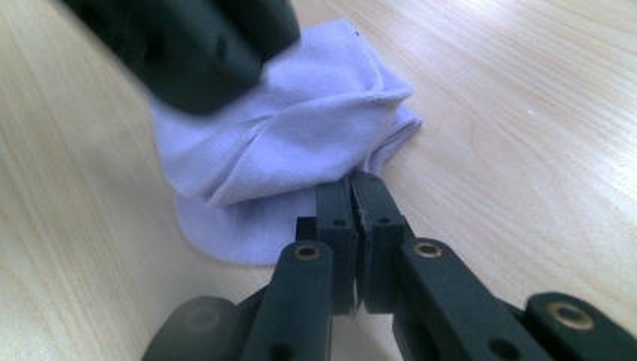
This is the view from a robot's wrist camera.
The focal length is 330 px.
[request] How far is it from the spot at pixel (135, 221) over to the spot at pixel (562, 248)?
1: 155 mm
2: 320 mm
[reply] 1
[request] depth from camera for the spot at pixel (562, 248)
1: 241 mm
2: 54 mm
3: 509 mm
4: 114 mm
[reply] 4
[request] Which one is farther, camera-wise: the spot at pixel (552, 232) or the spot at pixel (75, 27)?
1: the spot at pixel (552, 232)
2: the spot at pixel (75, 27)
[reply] 2
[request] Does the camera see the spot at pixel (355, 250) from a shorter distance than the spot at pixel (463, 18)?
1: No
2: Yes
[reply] 2
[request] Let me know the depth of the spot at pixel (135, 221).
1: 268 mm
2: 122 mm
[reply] 2
